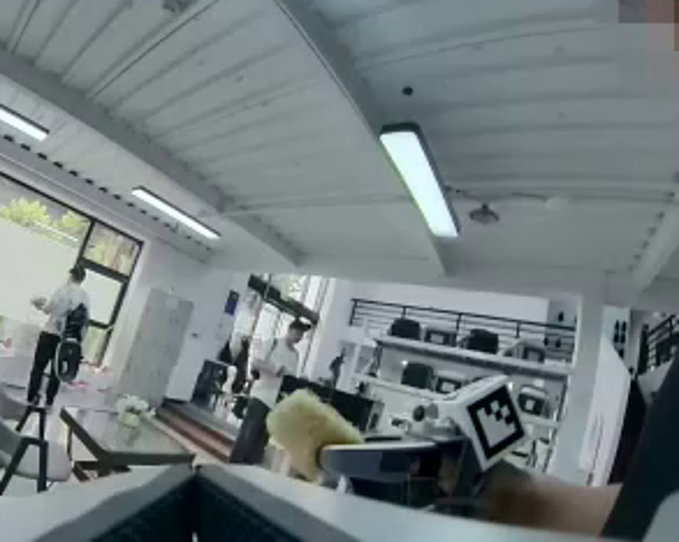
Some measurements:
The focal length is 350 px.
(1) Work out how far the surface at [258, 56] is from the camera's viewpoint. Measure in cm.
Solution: 185 centimetres.
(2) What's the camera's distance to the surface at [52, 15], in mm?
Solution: 1383 millimetres.
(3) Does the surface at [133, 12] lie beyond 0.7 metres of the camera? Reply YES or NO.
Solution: YES.
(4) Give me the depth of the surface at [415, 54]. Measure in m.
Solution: 1.76 metres.
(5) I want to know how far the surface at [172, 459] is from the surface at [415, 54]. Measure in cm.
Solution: 244 centimetres.
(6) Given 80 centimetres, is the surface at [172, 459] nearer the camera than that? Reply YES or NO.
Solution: NO.
